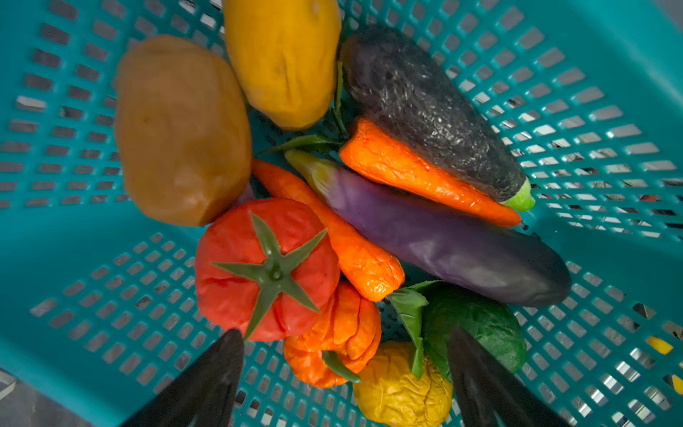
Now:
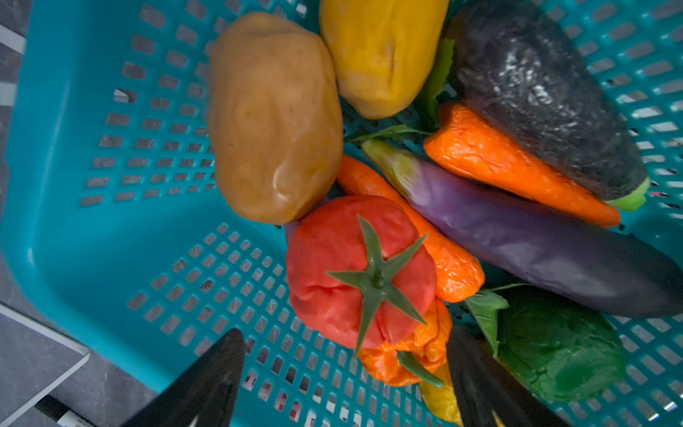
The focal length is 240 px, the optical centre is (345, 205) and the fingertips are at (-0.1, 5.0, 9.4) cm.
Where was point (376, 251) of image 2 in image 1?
[272, 245]
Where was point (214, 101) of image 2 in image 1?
[119, 110]
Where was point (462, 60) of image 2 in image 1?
[350, 79]
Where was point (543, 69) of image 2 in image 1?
[412, 86]
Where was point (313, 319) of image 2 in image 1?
[207, 311]
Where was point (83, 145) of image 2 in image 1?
out of view
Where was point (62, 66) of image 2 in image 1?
out of view
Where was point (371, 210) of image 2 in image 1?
[274, 210]
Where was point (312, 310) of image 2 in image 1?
[207, 302]
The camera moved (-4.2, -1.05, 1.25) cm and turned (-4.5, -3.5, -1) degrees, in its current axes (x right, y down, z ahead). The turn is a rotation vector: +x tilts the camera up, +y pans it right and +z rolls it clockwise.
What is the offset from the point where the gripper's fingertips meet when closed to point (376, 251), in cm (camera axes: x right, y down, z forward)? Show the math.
In image 1: (272, 245)
Lens distortion: small
With the camera's turn undone = (272, 245) rotated by (4.5, 3.5, 1) degrees = (288, 224)
Parallax in x = 288 - 376 = -88 px
Pixels from centre = 288 - 345 = -57 px
Depth = (focal length · move right - pixels from centre · move ahead) / parallax = (240 · (-4.2) - (-57) · 1.25) / (-88) = (-1008 - (-71.25)) / (-88) = -936.75 / (-88) = 10.6 cm
Right of the camera ≈ 1.4 cm
Down from the camera ≈ 1.9 cm
Offset = (right, down, depth) - fingertips = (1.4, 1.9, 10.6) - (-0.1, 5.0, 9.4) = (1.5, -3.1, 1.2) cm
Would closing now pinch that exact spot? no
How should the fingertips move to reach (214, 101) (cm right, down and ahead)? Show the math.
In image 1: (119, 110)
Lens distortion: small
With the camera's turn undone = (119, 110) rotated by (4.5, 3.5, 1) degrees = (140, 90)
Parallax in x = 140 - 214 = -74 px
Pixels from centre = 140 - 345 = -205 px
Depth = (focal length · move right - pixels from centre · move ahead) / parallax = (240 · (-4.2) - (-205) · 1.25) / (-74) = (-1008 - (-256.25)) / (-74) = -751.75 / (-74) = 10.2 cm
Right of the camera ≈ -5.6 cm
Down from the camera ≈ -4.2 cm
Offset = (right, down, depth) - fingertips = (-5.6, -4.2, 10.2) - (-0.1, 5.0, 9.4) = (-5.5, -9.2, 0.8) cm
Would closing now pinch that exact spot? no
